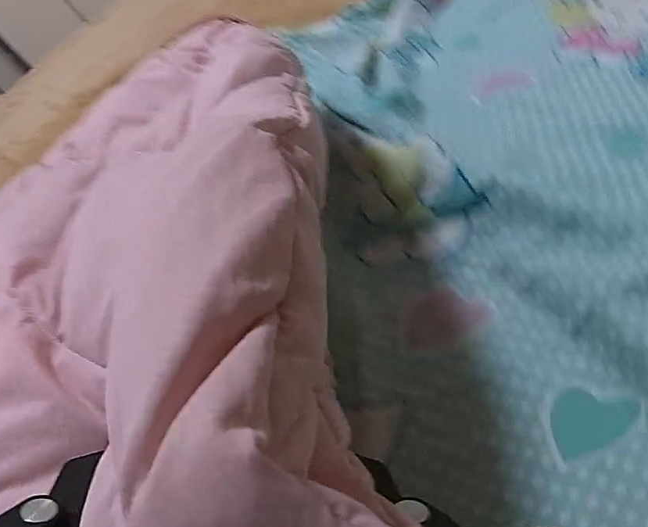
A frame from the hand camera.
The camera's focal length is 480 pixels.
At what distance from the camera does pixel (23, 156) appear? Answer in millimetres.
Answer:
580 mm
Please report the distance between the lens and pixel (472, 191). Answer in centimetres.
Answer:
18.3 cm
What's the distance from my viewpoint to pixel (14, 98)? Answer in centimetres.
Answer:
111.1 cm
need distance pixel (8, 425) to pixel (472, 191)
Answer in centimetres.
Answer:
17.9 cm
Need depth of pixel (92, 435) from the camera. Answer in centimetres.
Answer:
10.6 cm
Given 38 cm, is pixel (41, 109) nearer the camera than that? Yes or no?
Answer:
no
